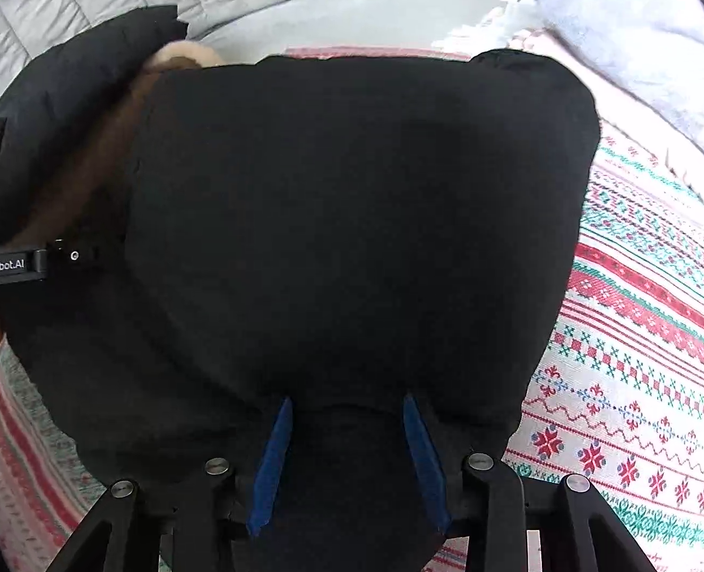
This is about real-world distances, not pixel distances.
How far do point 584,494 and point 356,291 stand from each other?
0.376ft

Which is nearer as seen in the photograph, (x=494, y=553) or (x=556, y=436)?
(x=494, y=553)

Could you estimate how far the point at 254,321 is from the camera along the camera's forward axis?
14.4 cm

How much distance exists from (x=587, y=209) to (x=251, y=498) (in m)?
0.384

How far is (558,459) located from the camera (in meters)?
0.194

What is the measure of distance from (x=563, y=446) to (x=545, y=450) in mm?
16

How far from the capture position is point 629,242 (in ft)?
0.858

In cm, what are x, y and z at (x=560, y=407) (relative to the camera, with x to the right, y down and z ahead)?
(16.6, 9.3, 21.3)

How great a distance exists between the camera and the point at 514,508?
0.057 meters

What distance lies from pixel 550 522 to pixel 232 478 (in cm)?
8.5

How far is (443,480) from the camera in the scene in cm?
6.9

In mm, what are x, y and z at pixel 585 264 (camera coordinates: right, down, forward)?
(224, -26, 263)

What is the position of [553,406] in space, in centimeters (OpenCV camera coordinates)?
(16.1, 9.2, 21.6)

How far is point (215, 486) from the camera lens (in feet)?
0.224

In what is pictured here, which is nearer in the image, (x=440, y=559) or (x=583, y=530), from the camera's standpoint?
(x=583, y=530)

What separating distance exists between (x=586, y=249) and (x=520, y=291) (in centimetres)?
21.2

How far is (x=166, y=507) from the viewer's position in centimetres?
6.1

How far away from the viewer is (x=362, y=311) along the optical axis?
0.463ft

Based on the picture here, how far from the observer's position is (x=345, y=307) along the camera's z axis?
0.142 meters

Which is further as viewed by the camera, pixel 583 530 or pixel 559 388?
pixel 559 388

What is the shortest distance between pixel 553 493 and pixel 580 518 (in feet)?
0.041
